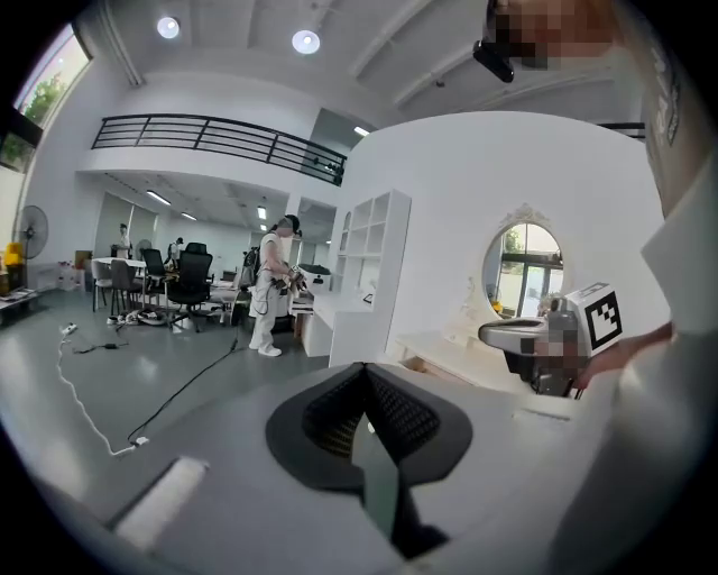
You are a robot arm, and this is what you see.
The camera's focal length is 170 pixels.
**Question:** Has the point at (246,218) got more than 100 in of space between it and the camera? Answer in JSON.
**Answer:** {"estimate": true}

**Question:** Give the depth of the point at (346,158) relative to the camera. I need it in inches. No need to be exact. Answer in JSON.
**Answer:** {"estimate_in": 132}

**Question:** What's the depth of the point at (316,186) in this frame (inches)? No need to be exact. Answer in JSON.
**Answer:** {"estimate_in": 122}

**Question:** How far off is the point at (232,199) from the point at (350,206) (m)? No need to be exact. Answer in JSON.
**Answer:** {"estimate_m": 2.86}

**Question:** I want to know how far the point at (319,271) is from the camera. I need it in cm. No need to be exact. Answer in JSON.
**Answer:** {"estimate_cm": 263}

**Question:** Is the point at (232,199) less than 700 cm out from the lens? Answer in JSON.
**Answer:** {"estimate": true}

